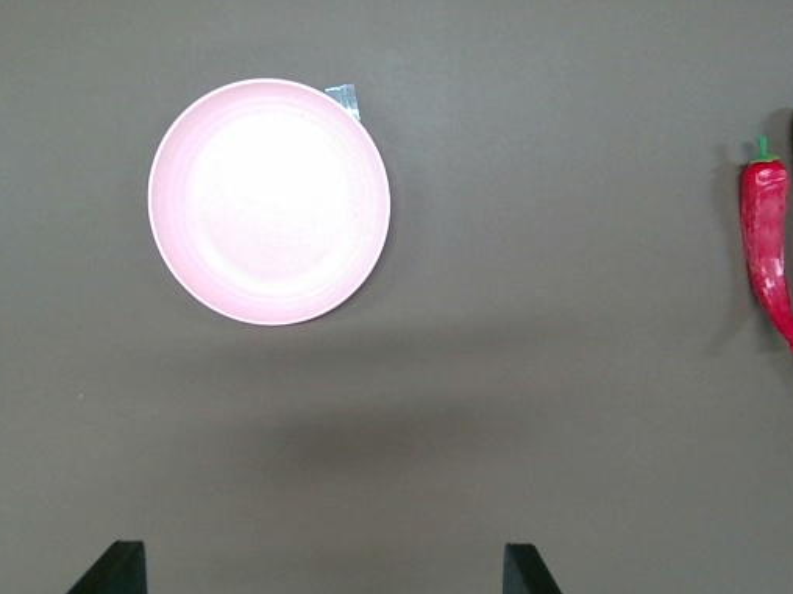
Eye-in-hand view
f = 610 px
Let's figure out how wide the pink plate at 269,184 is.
19.5 centimetres

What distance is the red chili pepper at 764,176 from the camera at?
49.0 centimetres

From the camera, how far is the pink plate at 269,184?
50.6 centimetres

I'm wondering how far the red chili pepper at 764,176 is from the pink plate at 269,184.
40.7 centimetres

